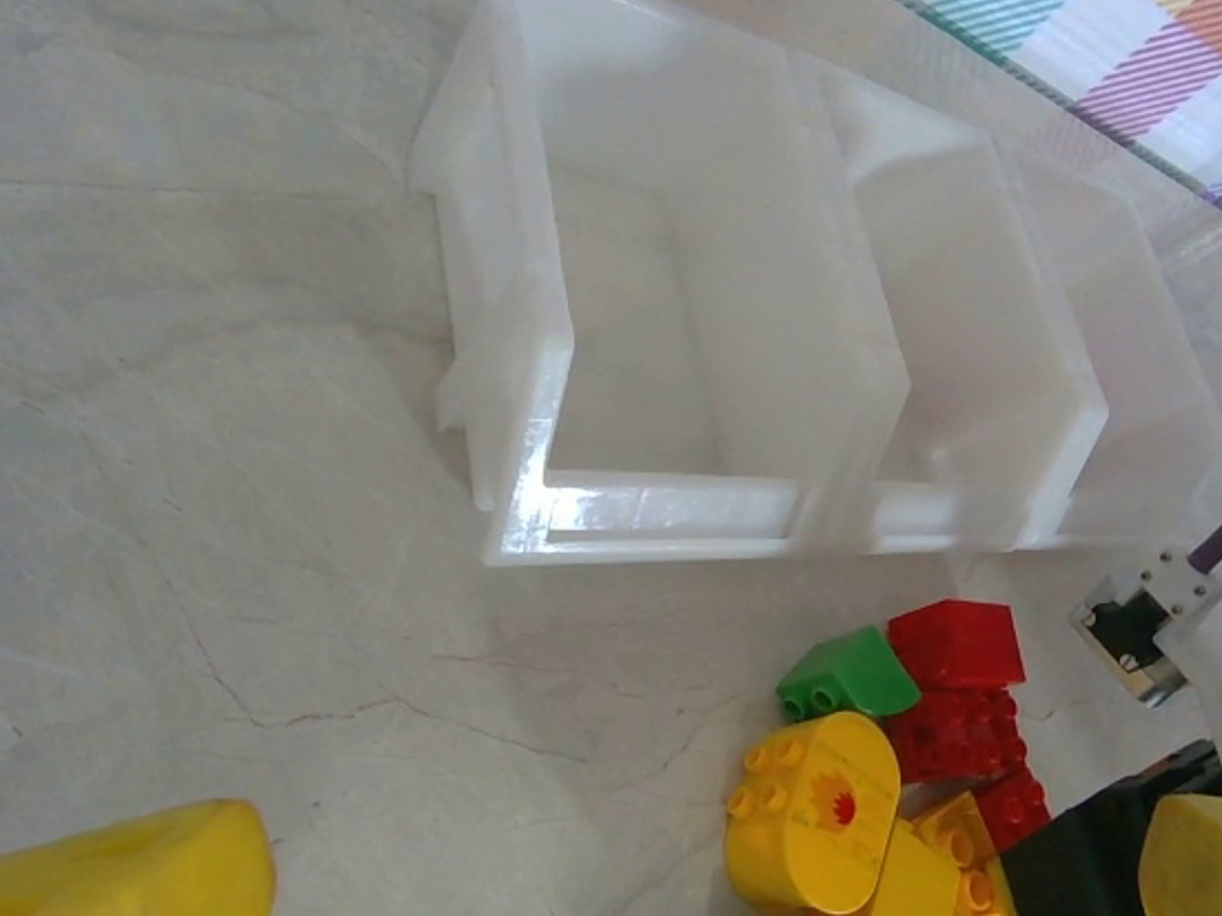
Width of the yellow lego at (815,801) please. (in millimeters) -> 52 mm
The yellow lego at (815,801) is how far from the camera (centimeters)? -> 26.5 cm
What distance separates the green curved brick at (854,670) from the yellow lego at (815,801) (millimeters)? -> 48 mm
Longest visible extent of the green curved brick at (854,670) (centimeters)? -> 4.3 cm
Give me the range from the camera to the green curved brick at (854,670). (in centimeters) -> 29.4 cm
